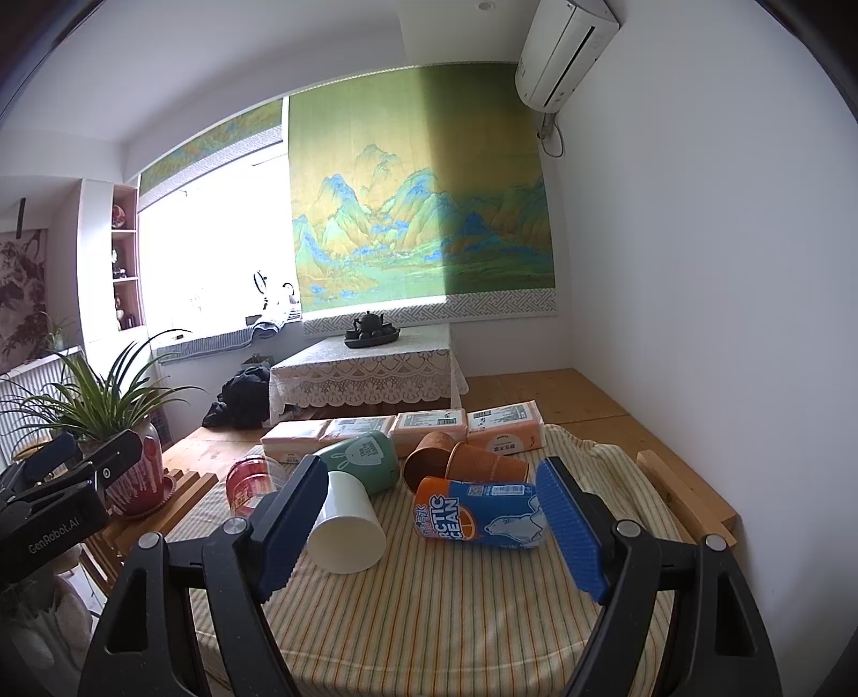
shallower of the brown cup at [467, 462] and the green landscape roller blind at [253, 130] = The brown cup.
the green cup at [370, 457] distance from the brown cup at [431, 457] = 7.3 centimeters.
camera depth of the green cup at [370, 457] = 38.3 centimeters.
